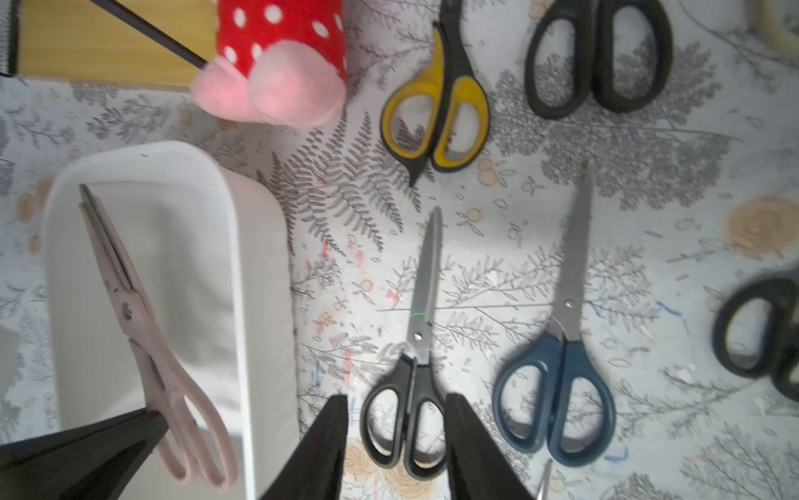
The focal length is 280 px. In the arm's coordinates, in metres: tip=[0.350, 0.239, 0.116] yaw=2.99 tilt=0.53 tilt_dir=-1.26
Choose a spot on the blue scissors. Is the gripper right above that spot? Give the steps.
Blue scissors: pixel (556, 355)
Where the gripper would land: (435, 329)
Offset right in the image ≈ 0.074 m
Offset up in the image ≈ -0.007 m
Image right, in the arm's axes = (cos(yaw), sin(yaw)) = (cos(2.99), sin(2.99)) = (-0.989, 0.151)
Image up, in the arm's axes = (-sin(yaw), cos(yaw)) = (-0.151, -0.989)
Move = offset right * image right + offset up * image up = 0.074 * (-0.989, 0.151) + (-0.007) * (-0.151, -0.989) = (-0.072, 0.018) m
Target = tip + move = (0.350, 0.239) + (-0.072, 0.018) = (0.278, 0.257) m
Length of the move = sqrt((-0.072)^2 + 0.018^2) = 0.074 m
Lined up (within 0.02 m)? 0.074 >= 0.02, so no
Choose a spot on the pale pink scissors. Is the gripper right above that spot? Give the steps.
Pale pink scissors: pixel (167, 382)
Where the gripper would land: (435, 329)
Offset right in the image ≈ -0.165 m
Offset up in the image ≈ -0.029 m
Image right, in the arm's axes = (cos(yaw), sin(yaw)) = (cos(2.99), sin(2.99)) = (-0.989, 0.151)
Image up, in the arm's axes = (-sin(yaw), cos(yaw)) = (-0.151, -0.989)
Move = offset right * image right + offset up * image up = -0.165 * (-0.989, 0.151) + (-0.029) * (-0.151, -0.989) = (0.168, 0.004) m
Target = tip + move = (0.350, 0.239) + (0.168, 0.004) = (0.518, 0.243) m
Length of the move = sqrt(0.168^2 + 0.004^2) = 0.168 m
Lined up (within 0.02 m)? 0.168 >= 0.02, so no
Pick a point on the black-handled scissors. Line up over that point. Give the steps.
Black-handled scissors: pixel (592, 75)
Where the gripper would land: (435, 329)
Offset right in the image ≈ 0.091 m
Offset up in the image ≈ 0.144 m
Image right, in the arm's axes = (cos(yaw), sin(yaw)) = (cos(2.99), sin(2.99)) = (-0.989, 0.151)
Image up, in the arm's axes = (-sin(yaw), cos(yaw)) = (-0.151, -0.989)
Move = offset right * image right + offset up * image up = 0.091 * (-0.989, 0.151) + 0.144 * (-0.151, -0.989) = (-0.112, -0.129) m
Target = tip + move = (0.350, 0.239) + (-0.112, -0.129) = (0.238, 0.110) m
Length of the move = sqrt((-0.112)^2 + (-0.129)^2) = 0.171 m
Lined up before the move (within 0.02 m)? 0.171 >= 0.02, so no
